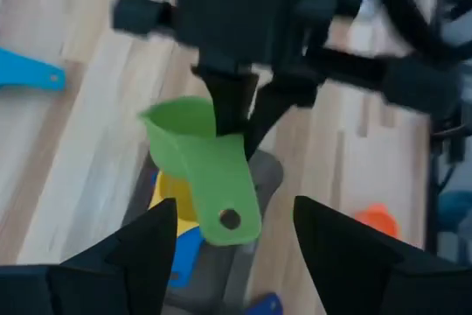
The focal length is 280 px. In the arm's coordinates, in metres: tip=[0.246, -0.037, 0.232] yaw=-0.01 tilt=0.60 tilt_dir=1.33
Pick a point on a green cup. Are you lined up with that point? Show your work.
Green cup: at (199, 178)
Where the gripper would land, going straight down: (222, 213)
Error right in the image ~ -0.010 m
Error up in the image ~ 0.017 m
Image right, in the arm's axes = (cos(yaw), sin(yaw)) = (cos(-0.01), sin(-0.01)) = (1.000, -0.010)
Image up, in the arm's axes = (-sin(yaw), cos(yaw)) = (0.010, 1.000)
Move = error right * image right + error up * image up = -0.010 * (1.000, -0.010) + 0.017 * (0.010, 1.000) = (-0.010, 0.017) m
New position = tip + move = (0.246, -0.037) + (-0.010, 0.017) = (0.236, -0.020) m
Length of the move = sqrt((-0.010)**2 + 0.017**2) = 0.01972 m
Lined up (within 0.02 m)? 0.01972 < 0.02, so yes
